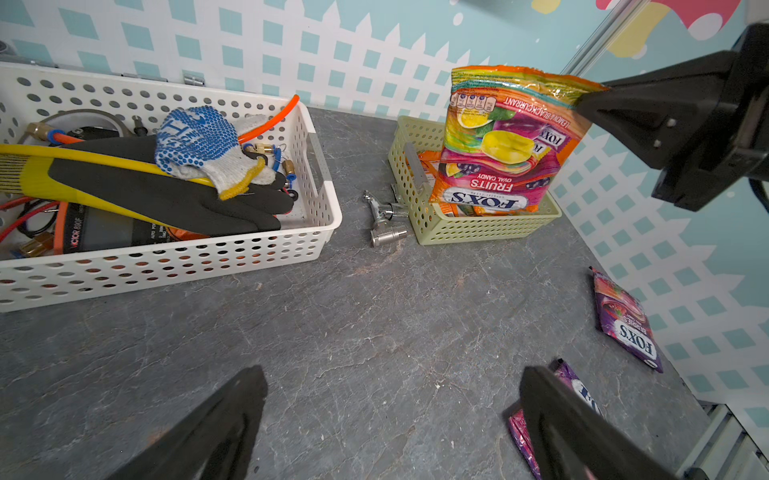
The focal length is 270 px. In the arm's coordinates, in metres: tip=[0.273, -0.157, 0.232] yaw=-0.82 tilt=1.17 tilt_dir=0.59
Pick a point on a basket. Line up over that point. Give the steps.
Basket: at (436, 229)
Where the gripper would land: (305, 432)
Offset right in the picture ~ 0.141 m
Offset up in the picture ~ 0.232 m
Picture right, in the arm's axes = (cos(yaw), sin(yaw)) = (cos(-0.82), sin(-0.82)) = (0.682, -0.731)
Picture up, in the arm's axes = (-sin(yaw), cos(yaw)) = (0.731, 0.682)
Move = offset right * picture right + offset up * picture up = 0.141 * (0.682, -0.731) + 0.232 * (0.731, 0.682) = (0.266, 0.055) m
Target = tip + move = (0.273, -0.157) + (0.266, 0.055) = (0.539, -0.102) m
Distance to move = sqrt(0.266**2 + 0.055**2) = 0.272 m
Already lined up (within 0.02 m)? 0.272 >= 0.02, so no
